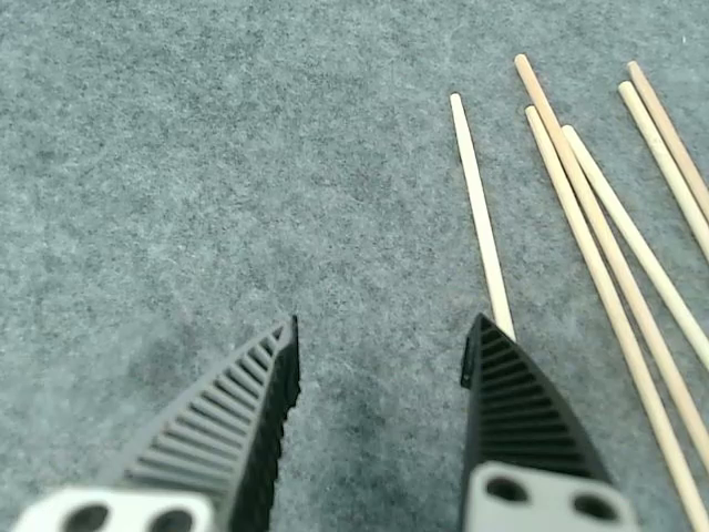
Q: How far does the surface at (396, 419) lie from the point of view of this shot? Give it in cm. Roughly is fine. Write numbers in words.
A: fifteen centimetres
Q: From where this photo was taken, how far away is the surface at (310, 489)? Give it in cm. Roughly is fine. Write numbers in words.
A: fourteen centimetres
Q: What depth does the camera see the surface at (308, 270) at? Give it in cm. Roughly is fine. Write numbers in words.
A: seventeen centimetres
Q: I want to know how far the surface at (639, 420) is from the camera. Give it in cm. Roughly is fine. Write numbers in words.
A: sixteen centimetres
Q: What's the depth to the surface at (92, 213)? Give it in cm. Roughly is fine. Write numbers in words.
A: seventeen centimetres
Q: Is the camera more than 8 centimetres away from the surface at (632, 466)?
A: yes
